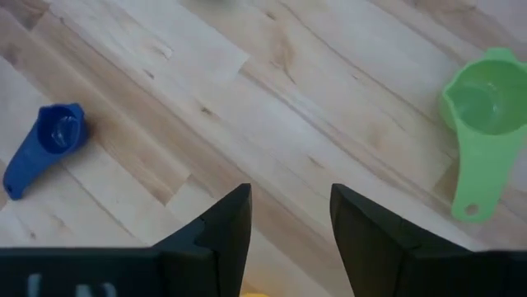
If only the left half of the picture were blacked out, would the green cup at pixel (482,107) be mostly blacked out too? no
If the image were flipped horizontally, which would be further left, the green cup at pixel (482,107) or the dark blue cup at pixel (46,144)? the green cup
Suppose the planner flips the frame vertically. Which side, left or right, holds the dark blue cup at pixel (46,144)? left
